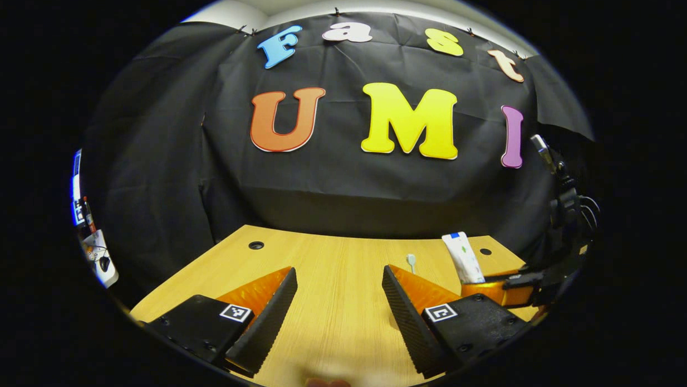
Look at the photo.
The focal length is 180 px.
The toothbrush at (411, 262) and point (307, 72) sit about 0.823m from each other.
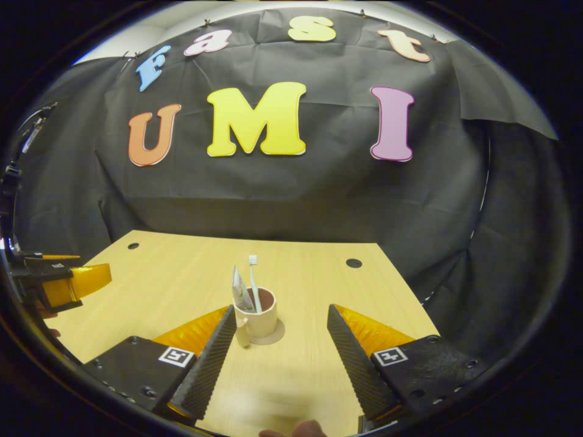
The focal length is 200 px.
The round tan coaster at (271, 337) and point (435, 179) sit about 0.753m from each other.
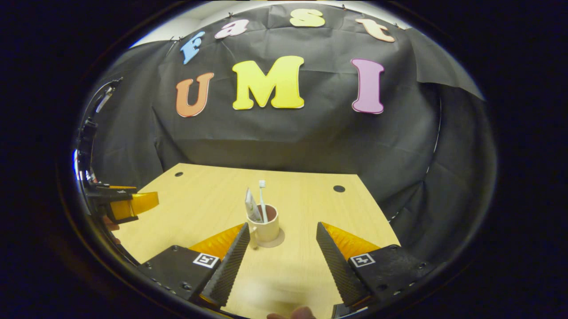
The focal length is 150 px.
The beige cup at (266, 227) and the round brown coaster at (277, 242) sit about 0.081m from each other.
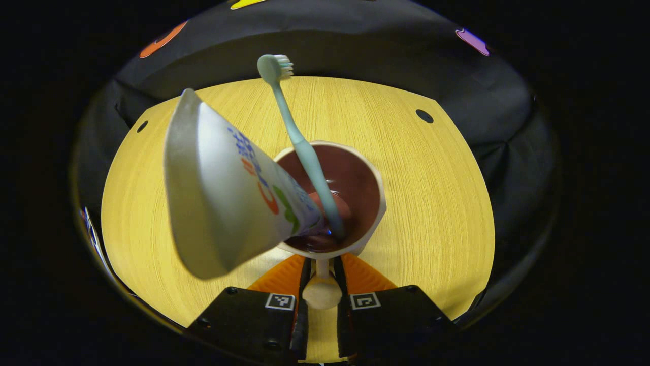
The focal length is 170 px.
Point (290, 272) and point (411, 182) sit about 0.219m from each other.
